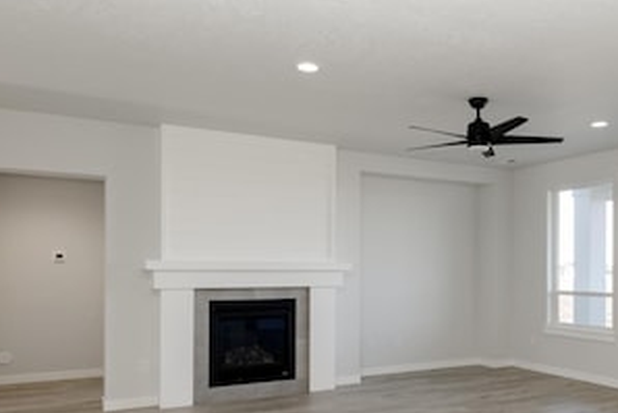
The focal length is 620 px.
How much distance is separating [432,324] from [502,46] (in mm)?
5084

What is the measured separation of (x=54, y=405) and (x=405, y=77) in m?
4.66

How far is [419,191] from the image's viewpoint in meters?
8.21

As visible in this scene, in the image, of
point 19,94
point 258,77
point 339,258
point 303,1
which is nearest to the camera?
point 303,1

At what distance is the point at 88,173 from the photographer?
6.44 m

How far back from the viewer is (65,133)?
638 centimetres

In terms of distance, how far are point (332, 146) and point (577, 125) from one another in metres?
2.71

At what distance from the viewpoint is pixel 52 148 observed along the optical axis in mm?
6328

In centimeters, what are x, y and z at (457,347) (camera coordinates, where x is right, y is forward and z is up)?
(206, 823, -195)

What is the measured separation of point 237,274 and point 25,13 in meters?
3.37

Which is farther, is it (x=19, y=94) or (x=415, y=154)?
(x=415, y=154)

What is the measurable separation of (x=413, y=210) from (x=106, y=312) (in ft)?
12.7

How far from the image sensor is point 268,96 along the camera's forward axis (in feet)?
17.3

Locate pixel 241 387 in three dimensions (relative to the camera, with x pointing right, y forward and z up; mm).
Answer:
(-661, 6572, -1888)

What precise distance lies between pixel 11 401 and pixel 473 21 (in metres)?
5.84

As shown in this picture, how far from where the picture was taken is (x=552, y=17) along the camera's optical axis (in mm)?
3291

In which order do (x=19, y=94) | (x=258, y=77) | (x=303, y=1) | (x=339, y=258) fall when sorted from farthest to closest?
(x=339, y=258), (x=19, y=94), (x=258, y=77), (x=303, y=1)

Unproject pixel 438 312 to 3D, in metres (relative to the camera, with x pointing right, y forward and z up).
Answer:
(1.78, 8.16, -1.44)

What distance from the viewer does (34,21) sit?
4.00 m

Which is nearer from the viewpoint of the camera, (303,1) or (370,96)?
(303,1)

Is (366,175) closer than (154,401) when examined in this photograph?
No

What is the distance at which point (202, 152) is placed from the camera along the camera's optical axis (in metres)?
6.63

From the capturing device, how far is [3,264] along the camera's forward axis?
25.3 feet
